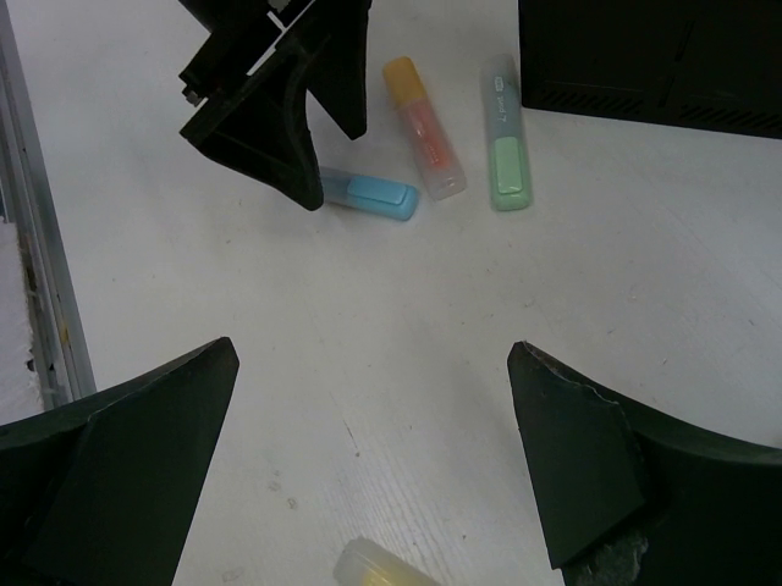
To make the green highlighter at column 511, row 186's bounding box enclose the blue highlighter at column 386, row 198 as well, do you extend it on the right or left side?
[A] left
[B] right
A
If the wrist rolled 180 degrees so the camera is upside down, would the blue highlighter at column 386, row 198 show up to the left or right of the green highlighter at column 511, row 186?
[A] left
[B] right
B
